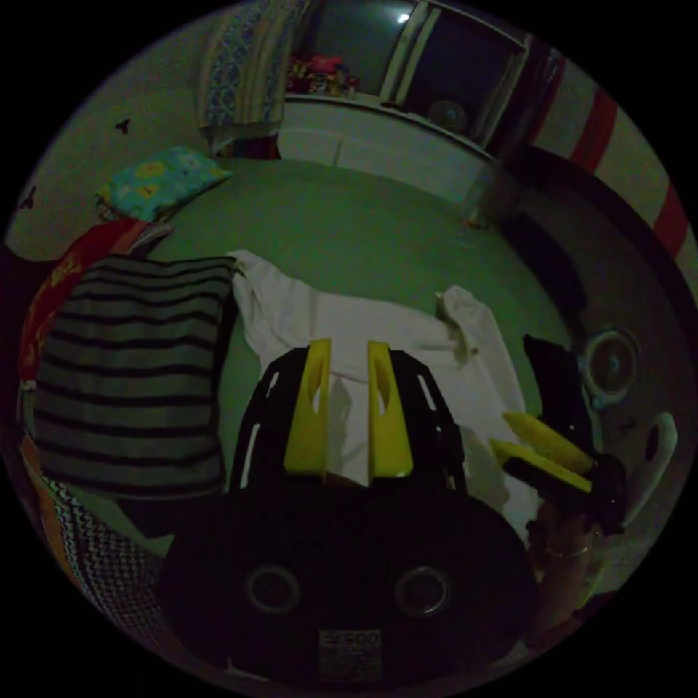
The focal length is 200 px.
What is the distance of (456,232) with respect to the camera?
3.852 feet

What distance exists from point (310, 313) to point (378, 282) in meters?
0.28

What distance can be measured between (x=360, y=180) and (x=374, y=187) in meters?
0.16

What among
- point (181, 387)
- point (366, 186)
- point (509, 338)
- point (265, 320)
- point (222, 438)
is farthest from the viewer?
point (366, 186)

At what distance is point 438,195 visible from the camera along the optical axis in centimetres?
168.1

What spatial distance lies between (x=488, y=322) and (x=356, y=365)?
1.913 feet

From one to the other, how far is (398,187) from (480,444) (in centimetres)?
199.6

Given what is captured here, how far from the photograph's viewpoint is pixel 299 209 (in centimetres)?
84.8

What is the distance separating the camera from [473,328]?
26.97 inches

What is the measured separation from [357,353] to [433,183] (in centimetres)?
226.5

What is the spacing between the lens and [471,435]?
1.650ft

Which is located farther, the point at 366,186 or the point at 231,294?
the point at 366,186

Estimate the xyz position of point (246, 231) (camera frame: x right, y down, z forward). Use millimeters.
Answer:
(-447, -524, 694)

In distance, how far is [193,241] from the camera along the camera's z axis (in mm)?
624

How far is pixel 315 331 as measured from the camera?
0.54 m

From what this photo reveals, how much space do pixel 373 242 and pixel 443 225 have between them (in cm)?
77.7

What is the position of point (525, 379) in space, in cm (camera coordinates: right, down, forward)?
(68.7, 8.9, 64.6)

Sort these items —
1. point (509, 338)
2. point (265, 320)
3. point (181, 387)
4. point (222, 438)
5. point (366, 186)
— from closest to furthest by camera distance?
point (181, 387), point (222, 438), point (265, 320), point (509, 338), point (366, 186)

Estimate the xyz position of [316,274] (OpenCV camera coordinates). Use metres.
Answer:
(-0.121, -0.270, 0.633)

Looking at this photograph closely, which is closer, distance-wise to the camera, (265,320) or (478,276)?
(265,320)

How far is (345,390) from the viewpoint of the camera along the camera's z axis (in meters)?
0.49

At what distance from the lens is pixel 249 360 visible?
46.8cm

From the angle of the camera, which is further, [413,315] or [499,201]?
[499,201]
